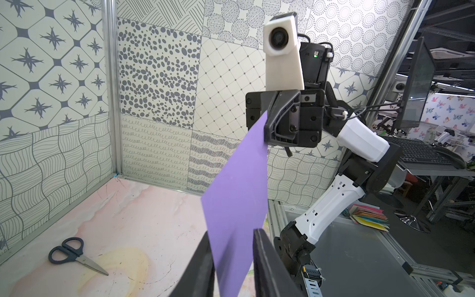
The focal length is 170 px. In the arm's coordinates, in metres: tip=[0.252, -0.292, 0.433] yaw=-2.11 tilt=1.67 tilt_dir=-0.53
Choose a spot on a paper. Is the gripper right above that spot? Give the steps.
Paper: at (236, 201)
Going straight down, the gripper lands at: (234, 238)
Offset right in the image ~ 0.000 m
Offset up in the image ~ 0.012 m
Image right, in the arm's axes = (cos(yaw), sin(yaw)) = (cos(-2.11), sin(-2.11)) = (-0.513, -0.858)
Image up, in the arm's axes = (-sin(yaw), cos(yaw)) = (0.858, -0.513)
Move = offset right * image right + offset up * image up = 0.000 * (-0.513, -0.858) + 0.012 * (0.858, -0.513) = (0.010, -0.006) m
Target = tip + move = (0.252, -0.292) + (0.010, -0.006) = (0.262, -0.298) m
Distance to move = sqrt(0.010**2 + (-0.006)**2) = 0.012 m
Lined up (within 0.02 m)? 0.012 < 0.02, so yes
